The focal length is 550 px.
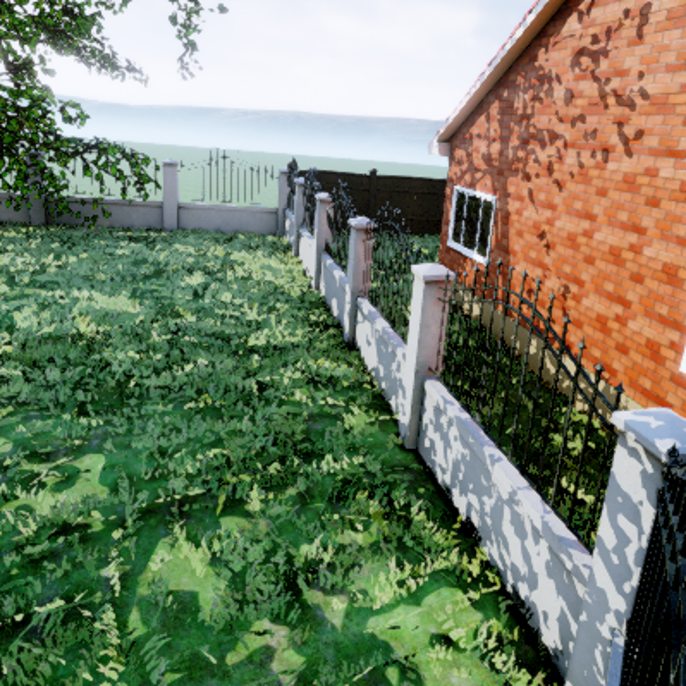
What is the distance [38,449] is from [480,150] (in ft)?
29.4

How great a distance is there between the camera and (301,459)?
6649mm

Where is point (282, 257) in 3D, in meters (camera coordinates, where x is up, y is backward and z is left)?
(2.54, -15.96, 1.67)

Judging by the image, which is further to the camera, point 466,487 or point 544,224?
point 544,224

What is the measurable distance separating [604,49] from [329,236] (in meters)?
7.14

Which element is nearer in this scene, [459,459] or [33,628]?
[33,628]

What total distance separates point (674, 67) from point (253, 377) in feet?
23.7

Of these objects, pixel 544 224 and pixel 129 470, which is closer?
pixel 129 470

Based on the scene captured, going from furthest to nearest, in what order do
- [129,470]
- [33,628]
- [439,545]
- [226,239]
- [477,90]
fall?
[226,239]
[477,90]
[129,470]
[439,545]
[33,628]

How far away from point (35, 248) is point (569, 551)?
15.1 m

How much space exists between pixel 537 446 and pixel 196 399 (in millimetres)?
4653

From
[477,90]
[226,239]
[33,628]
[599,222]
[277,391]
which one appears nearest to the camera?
[33,628]

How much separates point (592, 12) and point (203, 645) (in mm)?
8861

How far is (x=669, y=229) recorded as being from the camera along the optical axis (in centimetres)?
619

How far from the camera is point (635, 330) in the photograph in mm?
6897

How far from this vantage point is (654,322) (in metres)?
6.56

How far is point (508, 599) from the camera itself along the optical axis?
4998 mm

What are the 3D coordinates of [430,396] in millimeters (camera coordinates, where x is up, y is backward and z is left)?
(-610, -6626, -1076)

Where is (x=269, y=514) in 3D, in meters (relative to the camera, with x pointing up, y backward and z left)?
(-1.71, -5.99, 0.71)

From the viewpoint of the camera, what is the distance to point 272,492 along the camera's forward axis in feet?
20.4

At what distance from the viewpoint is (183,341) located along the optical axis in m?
9.84

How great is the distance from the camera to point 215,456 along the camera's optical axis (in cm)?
692

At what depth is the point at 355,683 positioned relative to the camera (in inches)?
171
